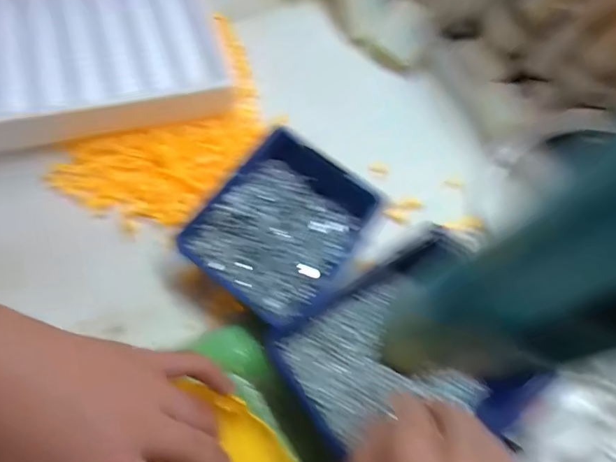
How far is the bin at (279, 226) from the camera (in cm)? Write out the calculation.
Endpoints: (335, 162), (228, 293)
Real size ~ 13.8 cm
Apparent size = sqrt((335 - 228)**2 + (293 - 162)**2) = 169 px
Focal length ~ 460 px
Distance from the camera = focal length * real size / apparent size = 460 * 13.8 / 169 = 37.6 cm
